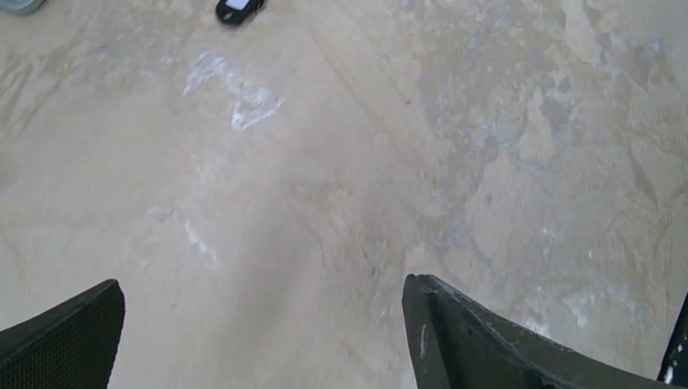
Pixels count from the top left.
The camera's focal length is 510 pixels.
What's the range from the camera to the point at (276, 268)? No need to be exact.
Roughly 262 mm from the viewpoint.

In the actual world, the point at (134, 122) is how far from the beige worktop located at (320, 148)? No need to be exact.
That's roughly 107 mm.

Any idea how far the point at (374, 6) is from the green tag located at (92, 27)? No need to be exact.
No green tag in view, so I can't say.

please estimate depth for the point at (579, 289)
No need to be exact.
Depth: 269 mm.

